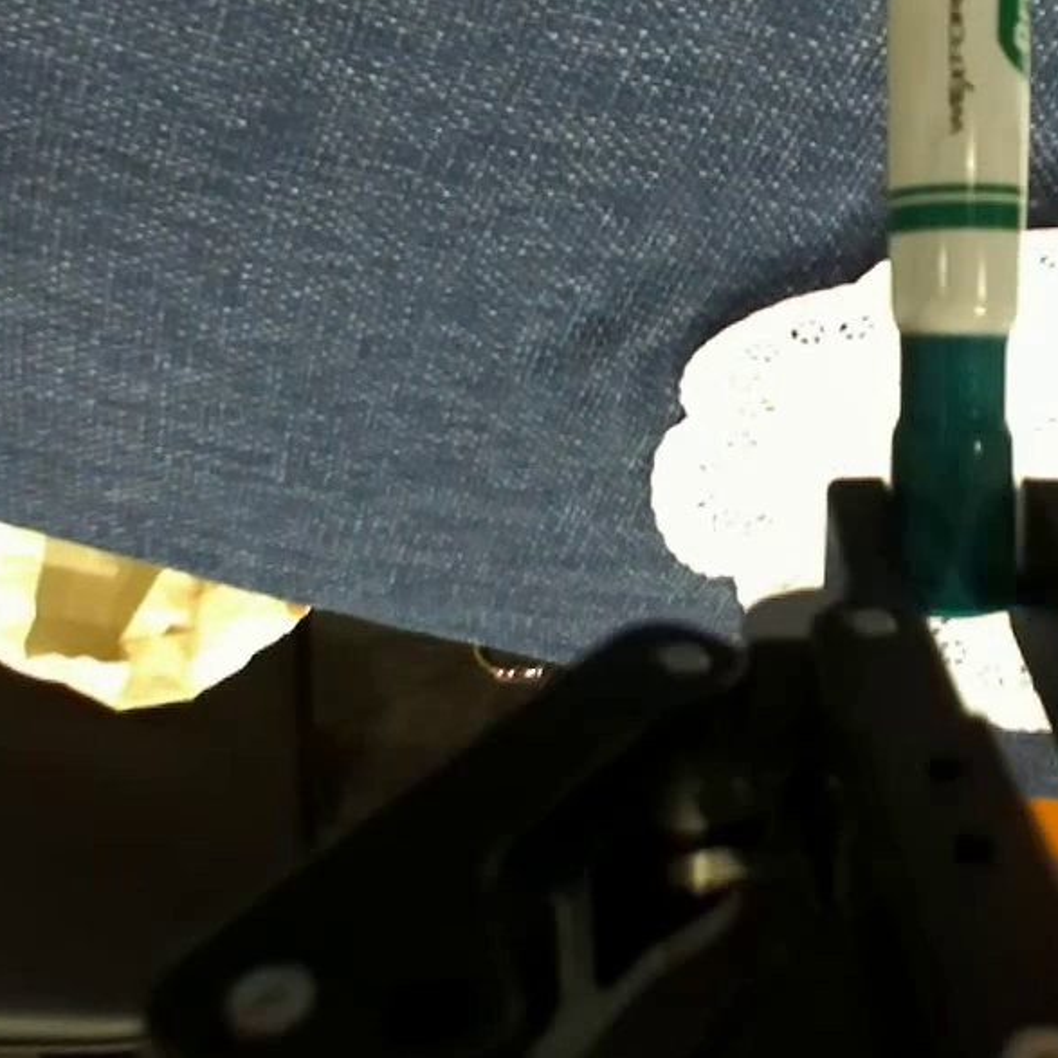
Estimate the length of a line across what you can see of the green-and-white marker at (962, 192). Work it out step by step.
True span ≈ 1.7 cm
Edges: (885, 192), (1026, 192)
Span in pixels = 1026 - 885 = 141 px
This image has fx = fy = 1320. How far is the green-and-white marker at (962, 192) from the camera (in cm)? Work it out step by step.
Depth = focal length · true span / span in pixels = 1320 · 1.7 / 141 = 15.9 cm
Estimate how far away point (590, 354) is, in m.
0.436
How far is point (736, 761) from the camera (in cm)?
11.9
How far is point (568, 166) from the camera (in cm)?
38.5
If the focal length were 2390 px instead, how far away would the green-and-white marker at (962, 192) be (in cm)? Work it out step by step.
Depth = focal length · true span / span in pixels = 2390 · 1.7 / 141 = 28.8 cm
